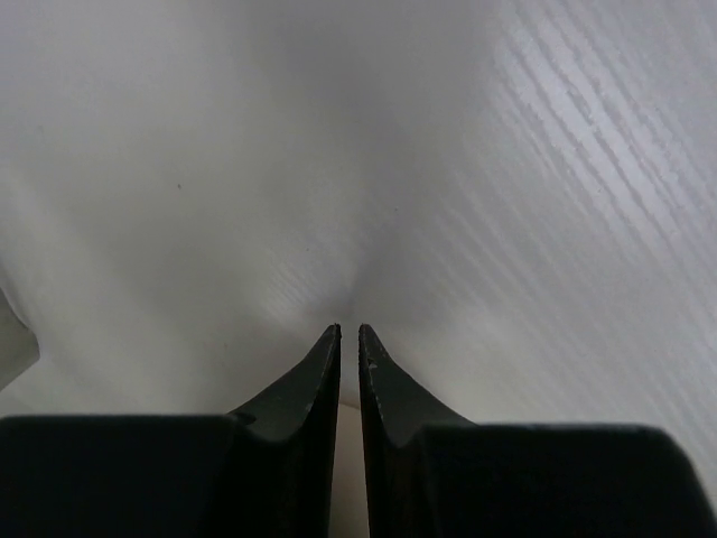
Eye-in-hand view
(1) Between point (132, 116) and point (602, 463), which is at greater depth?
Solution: point (132, 116)
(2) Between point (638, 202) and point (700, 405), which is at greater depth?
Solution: point (700, 405)
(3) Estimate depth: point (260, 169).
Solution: 14.1 centimeters
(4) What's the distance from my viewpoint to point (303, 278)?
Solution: 15.5 centimeters
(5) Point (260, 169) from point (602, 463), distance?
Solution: 12.9 centimeters
